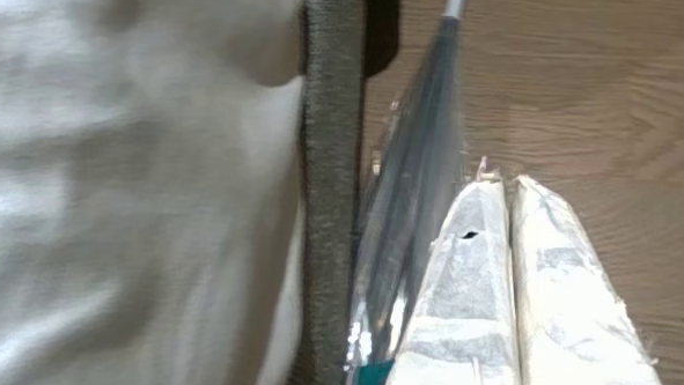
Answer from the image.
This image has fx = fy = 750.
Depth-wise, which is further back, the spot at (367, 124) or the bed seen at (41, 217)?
spot at (367, 124)
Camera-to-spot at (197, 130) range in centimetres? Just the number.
23.0
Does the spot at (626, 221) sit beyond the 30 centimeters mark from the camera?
yep
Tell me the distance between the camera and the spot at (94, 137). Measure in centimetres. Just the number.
18.7
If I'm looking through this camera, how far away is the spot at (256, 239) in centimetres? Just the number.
26.9
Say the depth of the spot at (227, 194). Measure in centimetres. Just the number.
24.7
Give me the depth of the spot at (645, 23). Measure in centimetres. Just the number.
76.1
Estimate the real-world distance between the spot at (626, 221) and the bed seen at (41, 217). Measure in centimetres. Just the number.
62.2
